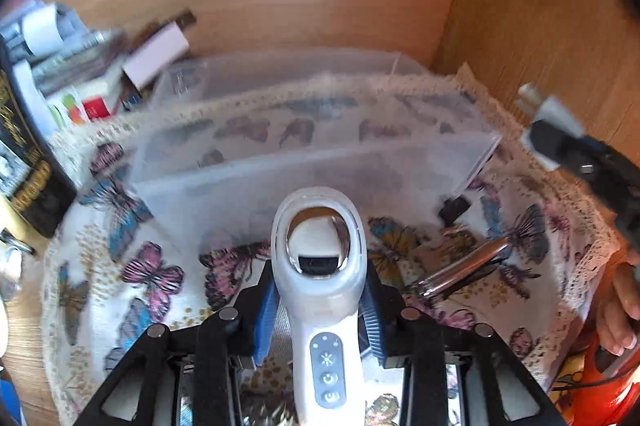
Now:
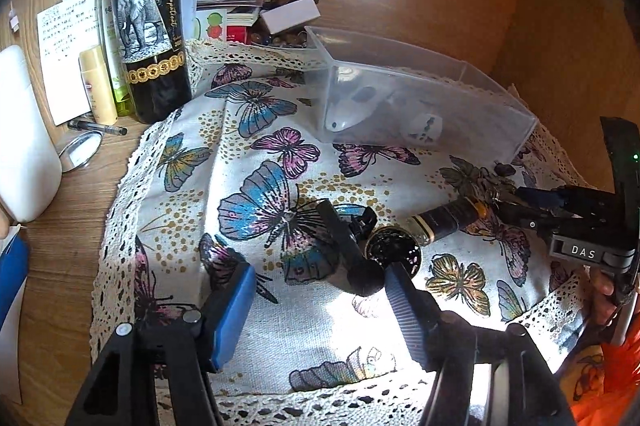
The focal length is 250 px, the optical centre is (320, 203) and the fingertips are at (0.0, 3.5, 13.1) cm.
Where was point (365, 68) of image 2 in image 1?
[189, 179]
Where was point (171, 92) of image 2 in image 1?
[52, 201]
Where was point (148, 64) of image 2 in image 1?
[18, 191]
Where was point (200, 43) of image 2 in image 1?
[64, 133]
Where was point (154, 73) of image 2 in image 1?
[26, 199]
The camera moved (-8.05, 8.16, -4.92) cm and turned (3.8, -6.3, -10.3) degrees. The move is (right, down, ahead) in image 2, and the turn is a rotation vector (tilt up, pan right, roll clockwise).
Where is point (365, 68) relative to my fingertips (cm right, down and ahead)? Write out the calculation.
Same point in image 1: (189, 179)
Lens distortion: too large to triangulate
Estimated depth ≈ 15.3 cm
Right of the camera ≈ 3.2 cm
Down from the camera ≈ -9.4 cm
From the fingertips = (right, down, depth) − fingertips = (3.2, -9.4, 15.3) − (0.0, 3.5, 13.1) = (3.2, -12.9, 2.2) cm
Between the fingers? no
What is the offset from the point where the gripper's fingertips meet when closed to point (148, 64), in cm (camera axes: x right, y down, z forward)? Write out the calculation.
Same point in image 1: (18, 191)
Lens distortion: too large to triangulate
Estimated depth ≈ 16.1 cm
Right of the camera ≈ -15.7 cm
Down from the camera ≈ -12.7 cm
From the fingertips = (right, down, depth) − fingertips = (-15.7, -12.7, 16.1) − (0.0, 3.5, 13.1) = (-15.7, -16.2, 3.0) cm
Between the fingers? no
